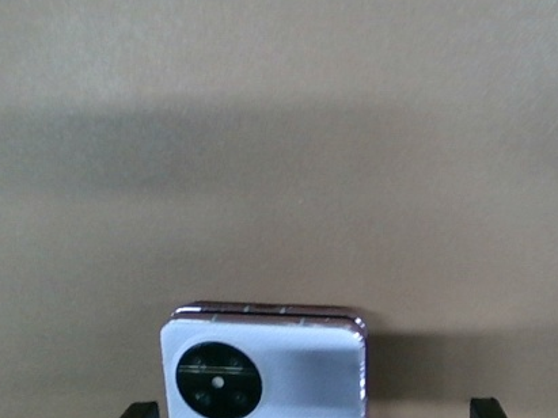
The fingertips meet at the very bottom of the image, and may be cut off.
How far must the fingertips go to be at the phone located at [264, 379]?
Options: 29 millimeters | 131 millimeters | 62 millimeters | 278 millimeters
29 millimeters
